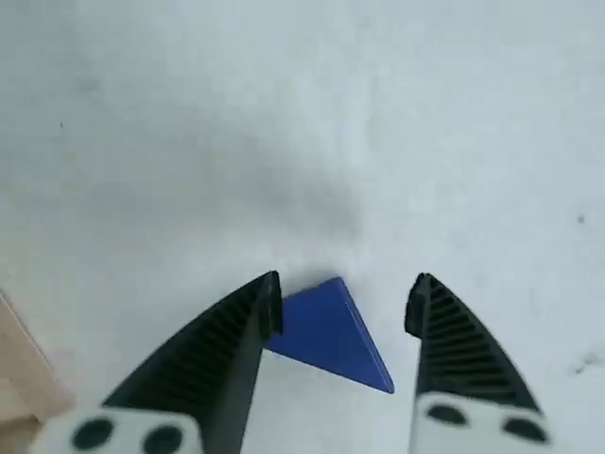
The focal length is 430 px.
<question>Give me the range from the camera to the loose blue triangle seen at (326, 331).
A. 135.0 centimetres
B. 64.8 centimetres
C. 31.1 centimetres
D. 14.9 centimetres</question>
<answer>D</answer>
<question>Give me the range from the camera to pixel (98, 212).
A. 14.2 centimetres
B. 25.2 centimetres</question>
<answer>A</answer>
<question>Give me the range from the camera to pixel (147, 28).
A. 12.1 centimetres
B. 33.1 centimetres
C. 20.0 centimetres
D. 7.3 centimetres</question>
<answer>A</answer>
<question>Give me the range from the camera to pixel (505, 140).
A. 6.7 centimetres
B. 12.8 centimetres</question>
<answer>B</answer>
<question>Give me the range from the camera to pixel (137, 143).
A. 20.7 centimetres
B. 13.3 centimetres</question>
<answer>B</answer>
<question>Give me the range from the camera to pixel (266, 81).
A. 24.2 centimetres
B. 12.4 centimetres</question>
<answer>B</answer>
